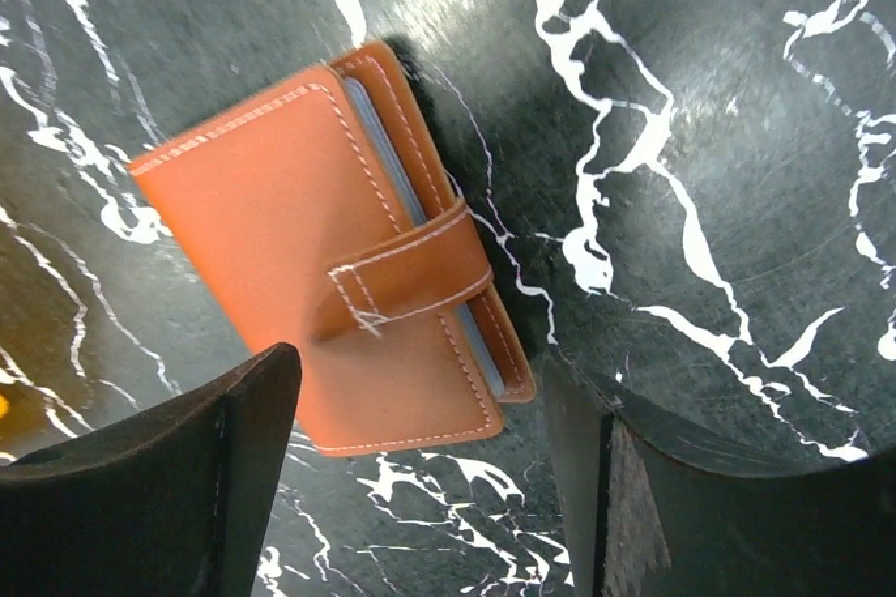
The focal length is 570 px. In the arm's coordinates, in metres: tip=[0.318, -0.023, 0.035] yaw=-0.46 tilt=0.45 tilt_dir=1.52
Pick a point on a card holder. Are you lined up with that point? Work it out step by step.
Card holder: pixel (346, 271)
Where the gripper would land: (416, 356)
Offset right in the picture: about -0.016 m
Offset up in the picture: about 0.024 m
Picture right, in the arm's axes = (cos(yaw), sin(yaw)) = (cos(-0.46), sin(-0.46)) = (0.896, -0.444)
Picture up, in the arm's axes = (-sin(yaw), cos(yaw)) = (0.444, 0.896)
Move = offset right * picture right + offset up * picture up = -0.016 * (0.896, -0.444) + 0.024 * (0.444, 0.896) = (-0.004, 0.029) m
Target = tip + move = (0.318, -0.023) + (-0.004, 0.029) = (0.314, 0.006) m
Length of the move = sqrt((-0.004)^2 + 0.029^2) = 0.029 m
Lined up (within 0.02 m)? 0.029 >= 0.02, so no
